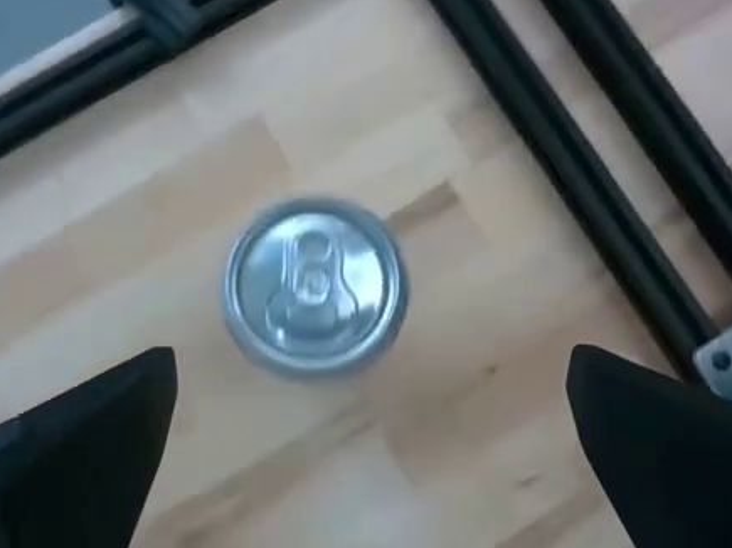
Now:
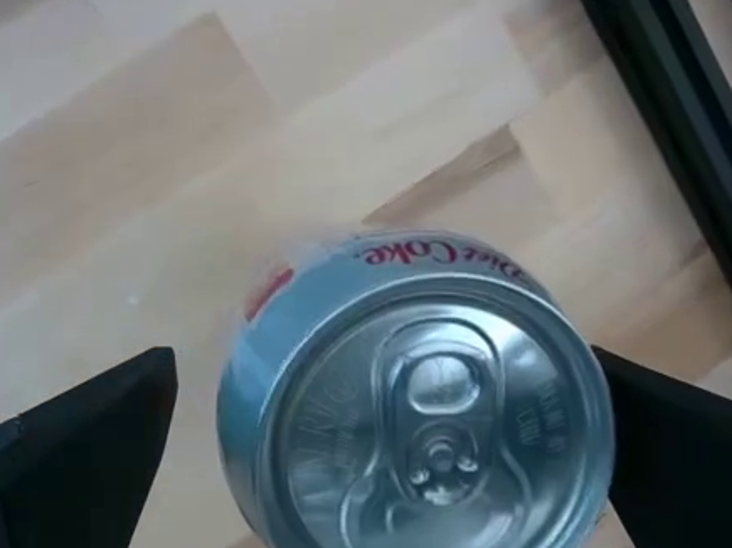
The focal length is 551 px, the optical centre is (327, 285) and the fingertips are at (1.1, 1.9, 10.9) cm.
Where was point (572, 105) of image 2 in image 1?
[494, 170]
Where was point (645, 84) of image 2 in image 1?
[544, 156]
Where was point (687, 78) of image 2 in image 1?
[568, 150]
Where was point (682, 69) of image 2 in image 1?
[563, 144]
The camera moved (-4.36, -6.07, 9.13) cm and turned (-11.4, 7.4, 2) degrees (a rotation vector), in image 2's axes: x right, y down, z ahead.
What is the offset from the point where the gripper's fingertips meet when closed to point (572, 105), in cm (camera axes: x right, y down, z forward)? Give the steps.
Match in image 1: (494, 170)
Lens distortion: small
With the camera's turn undone = (494, 170) rotated by (11.4, -7.4, -2) degrees = (421, 50)
Parallax in x = 421 - 572 = -151 px
Pixels from centre = 421 - 327 = 94 px
Depth = (focal length × move right - pixels from centre × move ahead) / parallax = (551 × (-4.36) - 94 × 9.13) / (-151) = (-2402.36 - 858.22) / (-151) = -3260.58 / (-151) = 21.6 cm
Right of the camera ≈ 9.7 cm
Down from the camera ≈ -7.2 cm
From the fingertips = (right, down, depth) - fingertips = (9.7, -7.2, 21.6) - (1.1, 1.9, 10.9) = (8.6, -9.1, 10.7) cm
Between the fingers? no
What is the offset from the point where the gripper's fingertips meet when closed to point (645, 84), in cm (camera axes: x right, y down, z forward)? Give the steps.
Match in image 1: (544, 156)
Lens distortion: small
With the camera's turn undone = (544, 156) rotated by (11.4, -7.4, -2) degrees = (471, 35)
Parallax in x = 471 - 645 = -174 px
Pixels from centre = 471 - 327 = 144 px
Depth = (focal length × move right - pixels from centre × move ahead) / parallax = (551 × (-4.36) - 144 × 9.13) / (-174) = (-2402.36 - 1314.72) / (-174) = -3717.08 / (-174) = 21.4 cm
Right of the camera ≈ 12.6 cm
Down from the camera ≈ -7.9 cm
From the fingertips = (right, down, depth) - fingertips = (12.6, -7.9, 21.4) - (1.1, 1.9, 10.9) = (11.5, -9.8, 10.5) cm
Between the fingers? no
